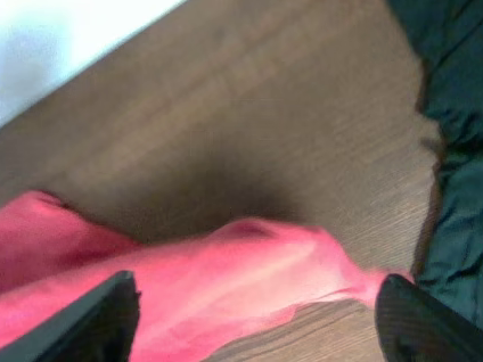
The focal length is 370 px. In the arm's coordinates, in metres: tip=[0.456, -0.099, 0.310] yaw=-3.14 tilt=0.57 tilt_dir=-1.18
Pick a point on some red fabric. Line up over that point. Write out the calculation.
Red fabric: at (297, 270)
Going straight down, the gripper lands at: (327, 216)
Offset right in the image ≈ -0.021 m
Offset up in the image ≈ -0.044 m
Image right, in the arm's axes = (cos(yaw), sin(yaw)) = (cos(-3.14), sin(-3.14)) = (-1.000, -0.002)
Image up, in the arm's axes = (-sin(yaw), cos(yaw)) = (0.002, -1.000)
Move = offset right · image right + offset up · image up = -0.021 · (-1.000, -0.002) + (-0.044) · (0.002, -1.000) = (0.021, 0.044) m
Target = tip + move = (0.456, -0.099) + (0.021, 0.044) = (0.477, -0.055) m
Distance to move = √(0.021² + 0.044²) = 0.049 m
Lined up to begin with (within 0.02 m)? 0.049 ≥ 0.02, so no
